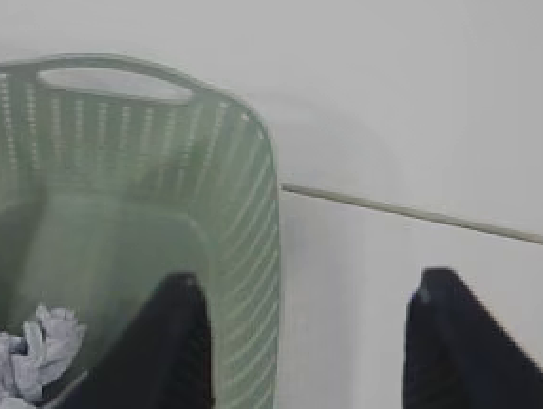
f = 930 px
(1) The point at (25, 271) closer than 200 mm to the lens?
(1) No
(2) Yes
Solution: 1
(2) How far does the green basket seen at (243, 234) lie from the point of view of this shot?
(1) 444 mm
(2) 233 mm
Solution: 1
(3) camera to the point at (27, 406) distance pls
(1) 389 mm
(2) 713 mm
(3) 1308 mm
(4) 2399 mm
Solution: 1
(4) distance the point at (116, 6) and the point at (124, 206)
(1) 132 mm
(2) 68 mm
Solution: 1
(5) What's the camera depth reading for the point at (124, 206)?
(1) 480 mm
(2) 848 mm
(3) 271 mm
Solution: 1
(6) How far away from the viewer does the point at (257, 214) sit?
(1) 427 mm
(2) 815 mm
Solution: 1
